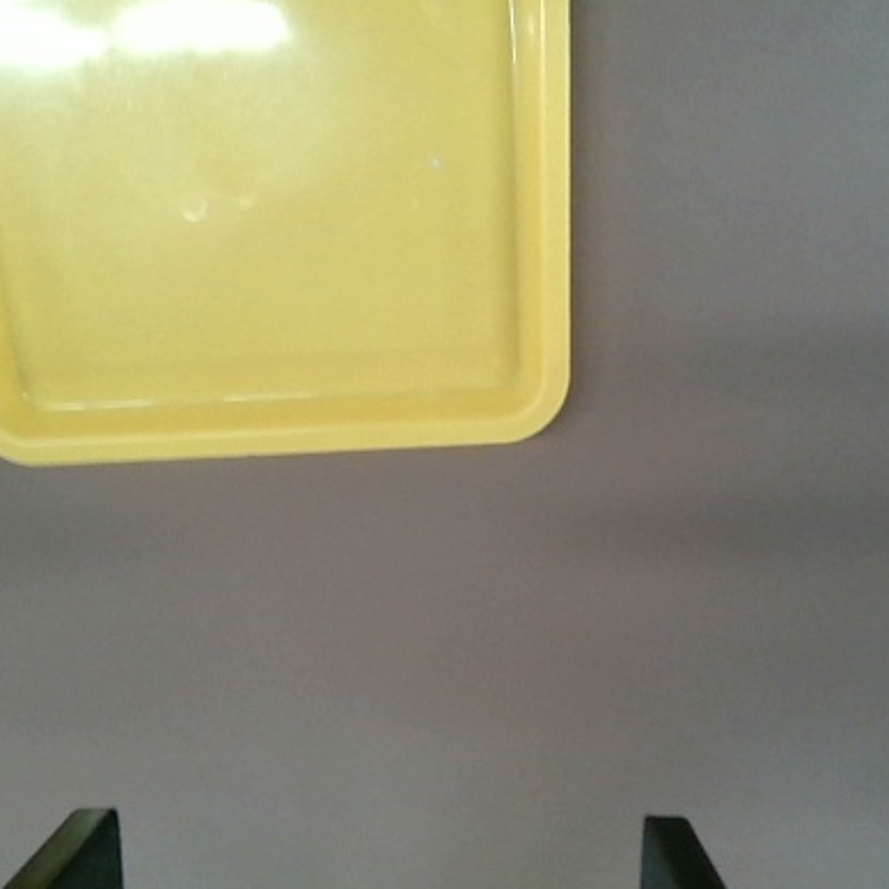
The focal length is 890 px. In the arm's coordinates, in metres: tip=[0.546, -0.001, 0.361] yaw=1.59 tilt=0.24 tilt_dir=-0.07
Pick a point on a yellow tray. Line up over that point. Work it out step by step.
Yellow tray: pixel (548, 232)
Going straight down, the gripper lands at: (434, 391)
Offset right in the picture: about 0.061 m
Offset up in the picture: about 0.088 m
Picture right, in the arm's axes = (cos(yaw), sin(yaw)) = (cos(1.59), sin(1.59)) = (-0.019, 1.000)
Picture up, in the arm's axes = (-sin(yaw), cos(yaw)) = (-1.000, -0.019)
Move = offset right * picture right + offset up * picture up = 0.061 * (-0.019, 1.000) + 0.088 * (-1.000, -0.019) = (-0.089, 0.059) m
New position = tip + move = (0.546, -0.001) + (-0.089, 0.059) = (0.457, 0.058) m
Distance to move = sqrt((-0.089)^2 + 0.059^2) = 0.107 m
Lined up to begin with (within 0.02 m)? 0.107 >= 0.02, so no
